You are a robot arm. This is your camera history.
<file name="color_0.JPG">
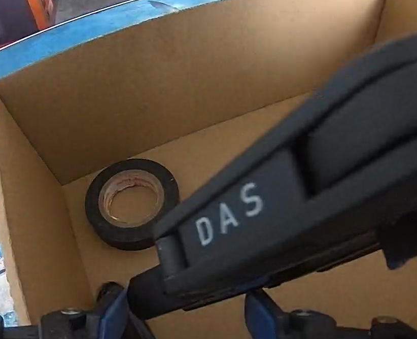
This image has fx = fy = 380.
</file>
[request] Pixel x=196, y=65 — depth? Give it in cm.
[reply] 25.7
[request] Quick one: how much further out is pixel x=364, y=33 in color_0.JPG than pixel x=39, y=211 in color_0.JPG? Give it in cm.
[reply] 10.5
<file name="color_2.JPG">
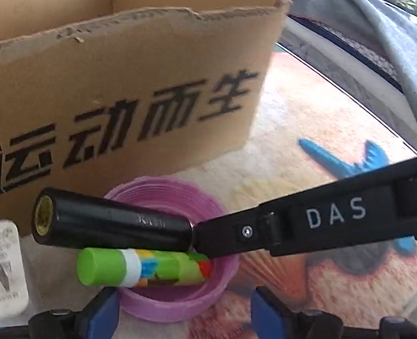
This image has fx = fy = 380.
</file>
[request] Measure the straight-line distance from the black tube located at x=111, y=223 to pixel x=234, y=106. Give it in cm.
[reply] 11.0
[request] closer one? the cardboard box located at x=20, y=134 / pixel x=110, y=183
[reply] cardboard box located at x=20, y=134
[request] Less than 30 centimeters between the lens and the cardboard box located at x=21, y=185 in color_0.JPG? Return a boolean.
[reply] True
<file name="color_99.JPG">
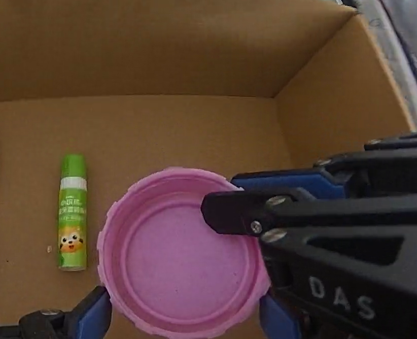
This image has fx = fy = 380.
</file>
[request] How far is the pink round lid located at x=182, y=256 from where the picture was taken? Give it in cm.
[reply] 13.9
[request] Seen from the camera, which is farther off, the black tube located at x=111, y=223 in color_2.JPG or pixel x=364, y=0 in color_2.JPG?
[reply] pixel x=364, y=0 in color_2.JPG
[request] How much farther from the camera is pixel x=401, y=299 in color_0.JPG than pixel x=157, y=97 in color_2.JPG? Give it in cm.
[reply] 4.7
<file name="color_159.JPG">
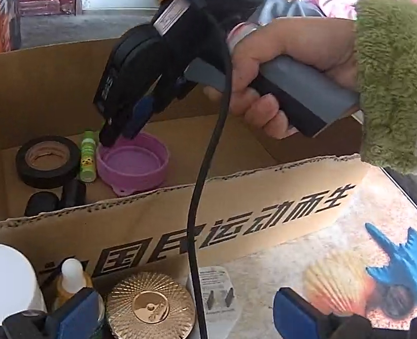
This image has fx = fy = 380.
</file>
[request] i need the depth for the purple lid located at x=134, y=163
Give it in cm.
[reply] 37.7
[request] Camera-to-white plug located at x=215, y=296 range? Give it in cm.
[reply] 23.8
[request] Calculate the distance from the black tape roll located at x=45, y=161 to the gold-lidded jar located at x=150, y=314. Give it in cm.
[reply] 20.8
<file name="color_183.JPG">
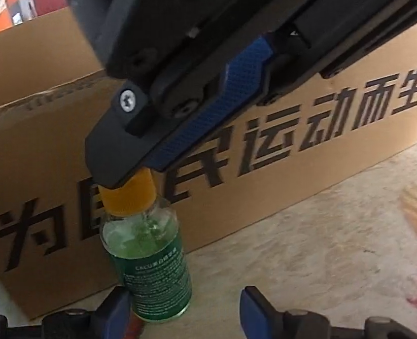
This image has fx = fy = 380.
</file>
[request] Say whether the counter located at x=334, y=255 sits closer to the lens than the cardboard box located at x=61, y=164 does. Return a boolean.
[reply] False
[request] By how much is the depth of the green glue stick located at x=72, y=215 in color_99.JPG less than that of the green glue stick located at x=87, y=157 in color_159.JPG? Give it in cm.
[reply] 16.2
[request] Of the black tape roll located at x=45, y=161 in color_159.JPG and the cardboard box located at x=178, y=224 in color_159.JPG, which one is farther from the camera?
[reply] black tape roll
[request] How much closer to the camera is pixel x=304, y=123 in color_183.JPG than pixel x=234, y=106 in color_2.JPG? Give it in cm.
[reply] 3.3
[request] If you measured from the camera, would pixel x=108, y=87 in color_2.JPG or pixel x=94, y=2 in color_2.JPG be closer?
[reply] pixel x=108, y=87 in color_2.JPG
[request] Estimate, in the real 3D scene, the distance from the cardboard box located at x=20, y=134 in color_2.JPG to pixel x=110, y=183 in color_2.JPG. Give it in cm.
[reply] 6.9
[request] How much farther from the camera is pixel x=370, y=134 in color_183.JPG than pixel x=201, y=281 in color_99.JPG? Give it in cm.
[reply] 9.0
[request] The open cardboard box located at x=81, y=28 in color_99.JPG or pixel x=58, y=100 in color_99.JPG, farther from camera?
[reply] pixel x=58, y=100 in color_99.JPG
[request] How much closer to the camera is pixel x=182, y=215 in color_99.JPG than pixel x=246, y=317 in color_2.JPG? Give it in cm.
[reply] 3.4
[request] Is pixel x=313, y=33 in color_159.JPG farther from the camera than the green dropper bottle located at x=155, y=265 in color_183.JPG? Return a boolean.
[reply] True
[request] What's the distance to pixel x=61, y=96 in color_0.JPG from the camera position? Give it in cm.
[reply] 22.3
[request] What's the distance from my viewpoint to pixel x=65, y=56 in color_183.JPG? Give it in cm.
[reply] 31.6
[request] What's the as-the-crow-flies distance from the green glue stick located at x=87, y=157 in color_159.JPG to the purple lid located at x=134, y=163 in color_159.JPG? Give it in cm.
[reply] 4.8
